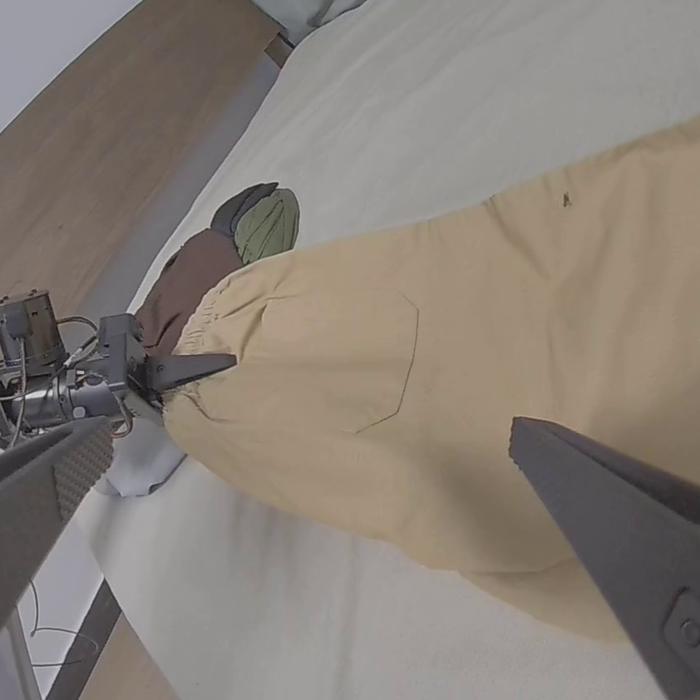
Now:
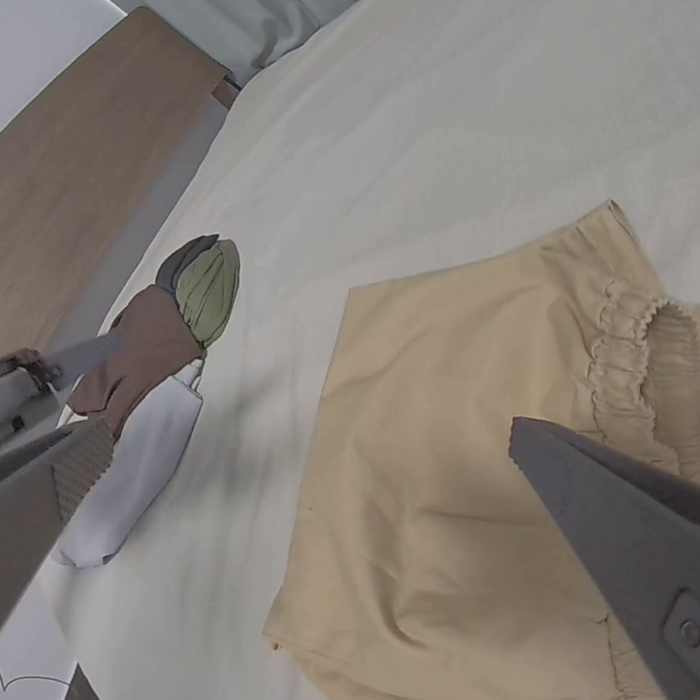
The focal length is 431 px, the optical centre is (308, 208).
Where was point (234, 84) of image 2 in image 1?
[287, 41]
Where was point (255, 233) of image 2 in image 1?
[316, 183]
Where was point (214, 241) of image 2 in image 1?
[273, 189]
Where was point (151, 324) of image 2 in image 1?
[208, 265]
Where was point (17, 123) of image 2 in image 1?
[74, 68]
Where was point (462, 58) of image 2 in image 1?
[533, 26]
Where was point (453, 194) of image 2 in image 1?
[524, 152]
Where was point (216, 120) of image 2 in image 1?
[269, 75]
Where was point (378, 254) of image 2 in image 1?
[447, 205]
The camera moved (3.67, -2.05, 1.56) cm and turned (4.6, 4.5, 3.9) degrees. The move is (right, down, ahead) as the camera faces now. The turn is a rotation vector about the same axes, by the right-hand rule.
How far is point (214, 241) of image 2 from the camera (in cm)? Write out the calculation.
In image 1: (273, 189)
Lens distortion: small
Without the rotation = (273, 189) rotated by (-4.6, -4.5, -3.9) degrees = (239, 227)
Parallax in x = 239 − 214 = 25 px
Pixels from centre = 239 − 308 = -69 px
Depth = (focal length × move right − pixels from centre × move ahead) / parallax = (431 × 3.67 − (-69) × 1.56) / 25 = (1581.77 − (-107.64)) / 25 = 1689.41 / 25 = 67.6 cm
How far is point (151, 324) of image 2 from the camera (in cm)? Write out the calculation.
In image 1: (208, 265)
Lens distortion: too large to triangulate
Depth ≈ 58.2 cm
